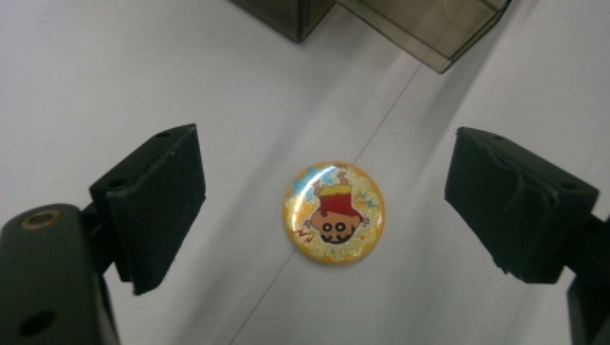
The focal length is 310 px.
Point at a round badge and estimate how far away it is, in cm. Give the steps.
Location: (333, 204)
Edges: (284, 212), (383, 212)
Span in the image = 383 − 284 = 99 px
Real span ≈ 4.2 cm
Distance = focal length × real span / span in the image = 310 × 4.2 / 99 = 13.2 cm
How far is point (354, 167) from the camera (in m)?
0.138
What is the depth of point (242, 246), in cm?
13.3
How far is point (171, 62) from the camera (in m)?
0.152
